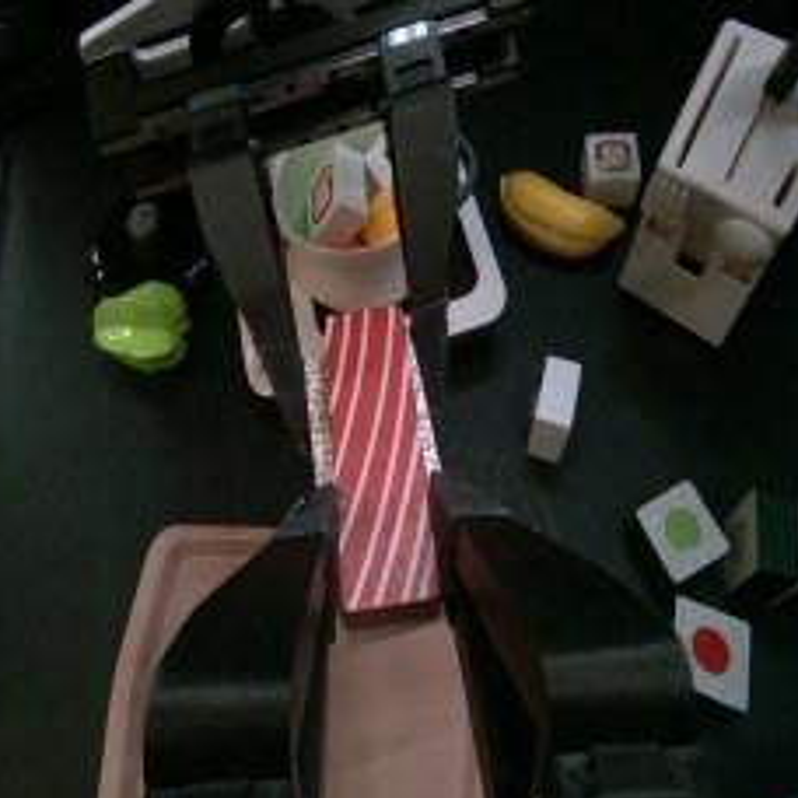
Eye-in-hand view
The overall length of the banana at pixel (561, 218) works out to 9.4 cm.
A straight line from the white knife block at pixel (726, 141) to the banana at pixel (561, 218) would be 13.4 cm long.
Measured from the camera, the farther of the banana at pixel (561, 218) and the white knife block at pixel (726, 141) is the banana.
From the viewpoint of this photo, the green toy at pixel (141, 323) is 42.8 cm away.
